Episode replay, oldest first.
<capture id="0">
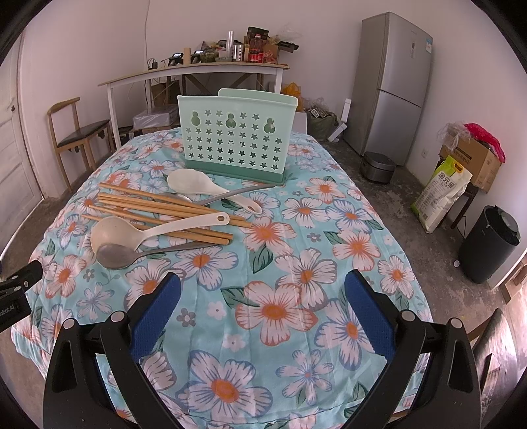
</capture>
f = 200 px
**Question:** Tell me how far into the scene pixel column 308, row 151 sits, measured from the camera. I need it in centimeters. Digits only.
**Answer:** 44.4

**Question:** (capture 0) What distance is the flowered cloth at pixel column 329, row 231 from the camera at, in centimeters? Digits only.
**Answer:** 26.2

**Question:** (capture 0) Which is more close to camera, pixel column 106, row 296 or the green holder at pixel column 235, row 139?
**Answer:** pixel column 106, row 296

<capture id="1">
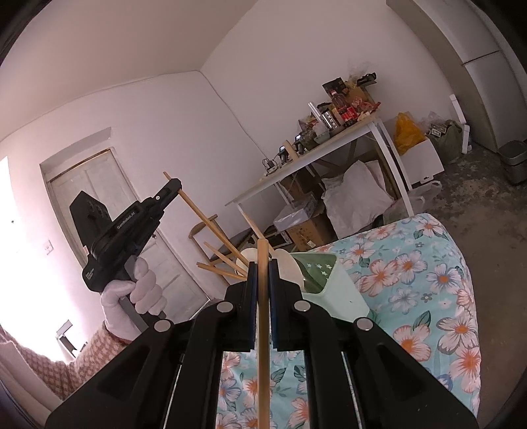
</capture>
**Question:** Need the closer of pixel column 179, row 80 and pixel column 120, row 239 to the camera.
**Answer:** pixel column 120, row 239

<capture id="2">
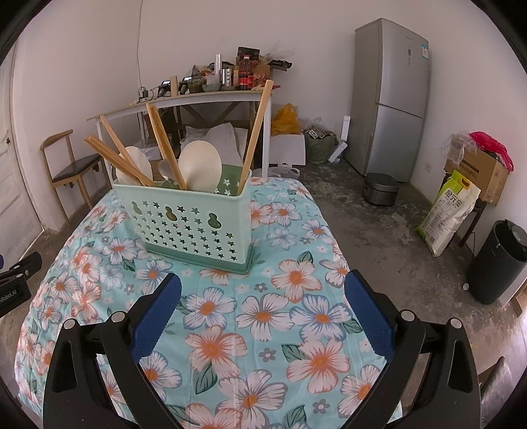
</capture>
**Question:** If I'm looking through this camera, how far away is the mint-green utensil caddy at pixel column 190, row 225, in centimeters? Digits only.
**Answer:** 23.9

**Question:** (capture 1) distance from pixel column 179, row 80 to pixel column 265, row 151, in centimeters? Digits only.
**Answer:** 167.2

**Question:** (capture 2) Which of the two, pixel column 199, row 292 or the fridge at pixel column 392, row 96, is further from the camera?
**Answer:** fridge at pixel column 392, row 96

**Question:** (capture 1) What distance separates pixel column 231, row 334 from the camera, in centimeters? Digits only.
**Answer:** 7.1

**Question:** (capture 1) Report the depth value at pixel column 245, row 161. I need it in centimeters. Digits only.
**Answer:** 255.1

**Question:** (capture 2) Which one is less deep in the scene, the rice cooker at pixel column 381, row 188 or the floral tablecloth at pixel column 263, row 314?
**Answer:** floral tablecloth

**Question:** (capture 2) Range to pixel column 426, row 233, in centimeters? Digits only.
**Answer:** 99.0

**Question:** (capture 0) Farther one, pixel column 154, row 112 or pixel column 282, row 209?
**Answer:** pixel column 154, row 112

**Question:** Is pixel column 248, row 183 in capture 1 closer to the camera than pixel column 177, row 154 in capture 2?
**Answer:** no

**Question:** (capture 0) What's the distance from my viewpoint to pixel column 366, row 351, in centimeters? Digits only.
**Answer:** 13.8

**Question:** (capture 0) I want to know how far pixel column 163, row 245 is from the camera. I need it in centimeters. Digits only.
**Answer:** 21.6

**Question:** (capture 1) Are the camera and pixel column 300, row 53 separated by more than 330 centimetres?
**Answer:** no

